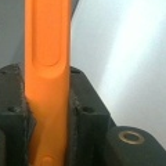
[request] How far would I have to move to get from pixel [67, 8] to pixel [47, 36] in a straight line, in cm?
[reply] 0.9 cm
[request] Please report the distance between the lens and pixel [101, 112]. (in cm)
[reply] 8.3 cm
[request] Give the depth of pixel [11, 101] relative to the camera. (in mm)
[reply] 83 mm
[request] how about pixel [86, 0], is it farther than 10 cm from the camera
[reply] yep
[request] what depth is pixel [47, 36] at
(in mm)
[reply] 83 mm
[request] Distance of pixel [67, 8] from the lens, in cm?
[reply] 8.3 cm
